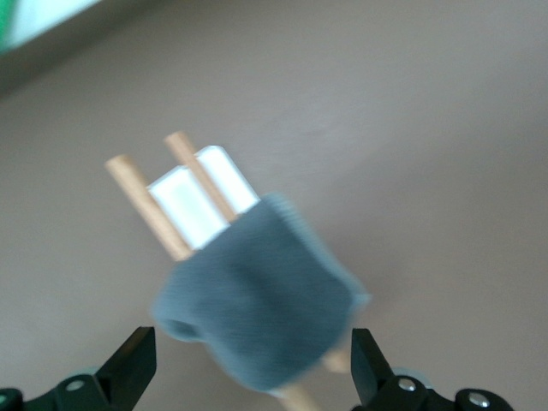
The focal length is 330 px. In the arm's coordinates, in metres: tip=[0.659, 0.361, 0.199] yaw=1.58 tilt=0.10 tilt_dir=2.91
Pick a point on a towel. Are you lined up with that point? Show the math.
Towel: at (265, 295)
Where the gripper would land: (256, 326)
Gap right in the image ≈ 0.004 m
Gap up in the image ≈ 0.015 m
Image right, in the arm's axes = (cos(yaw), sin(yaw)) = (cos(1.58), sin(1.58)) = (-0.009, 1.000)
Image up, in the arm's axes = (-sin(yaw), cos(yaw)) = (-1.000, -0.009)
Move = gap right × image right + gap up × image up = 0.004 × (-0.009, 1.000) + 0.015 × (-1.000, -0.009) = (-0.015, 0.004) m
Target = tip + move = (0.659, 0.361) + (-0.015, 0.004) = (0.644, 0.365) m
Length of the move = √((-0.015)² + 0.004²) = 0.016 m
Lined up (within 0.02 m)? 0.016 < 0.02, so yes
